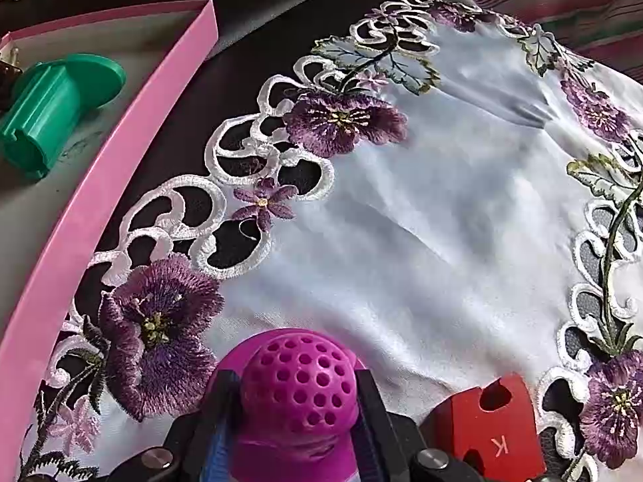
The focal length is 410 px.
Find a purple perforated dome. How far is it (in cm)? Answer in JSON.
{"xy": [296, 416], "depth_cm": 9.4}
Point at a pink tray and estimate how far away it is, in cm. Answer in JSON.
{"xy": [90, 233], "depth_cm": 14.6}
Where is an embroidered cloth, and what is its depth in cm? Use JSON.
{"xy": [469, 206], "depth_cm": 17.4}
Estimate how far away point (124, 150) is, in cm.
15.8
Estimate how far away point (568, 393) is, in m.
0.131
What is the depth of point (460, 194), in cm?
17.7
